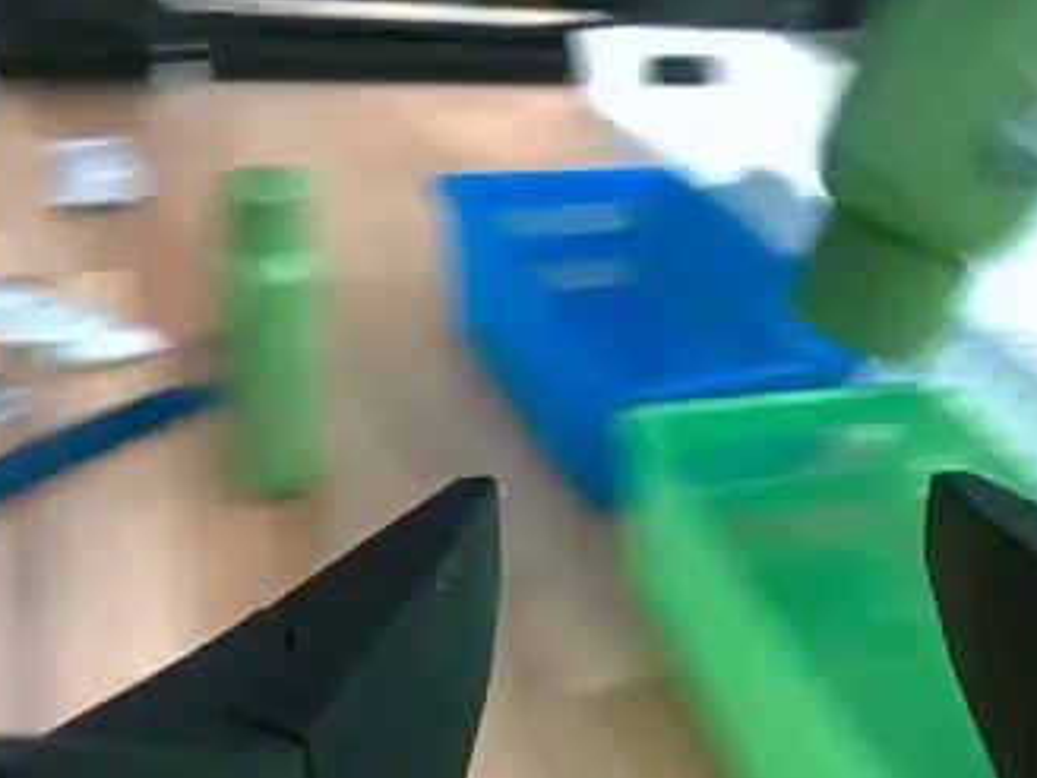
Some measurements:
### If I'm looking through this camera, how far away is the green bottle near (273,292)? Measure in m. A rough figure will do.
0.28

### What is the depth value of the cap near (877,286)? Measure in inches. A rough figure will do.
5

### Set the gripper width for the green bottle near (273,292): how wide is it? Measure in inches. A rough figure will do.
1

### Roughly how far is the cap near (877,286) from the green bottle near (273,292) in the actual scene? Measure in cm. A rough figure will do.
19

